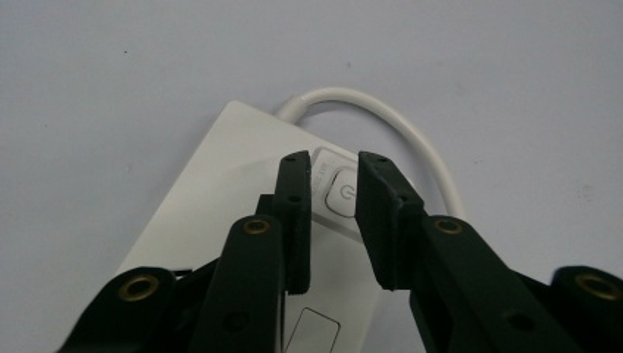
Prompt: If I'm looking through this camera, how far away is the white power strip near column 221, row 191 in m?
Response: 0.119 m.

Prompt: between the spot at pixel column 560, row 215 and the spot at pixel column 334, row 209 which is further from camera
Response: The spot at pixel column 560, row 215.

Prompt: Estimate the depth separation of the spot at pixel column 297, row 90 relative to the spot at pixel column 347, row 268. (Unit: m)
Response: 0.053 m.

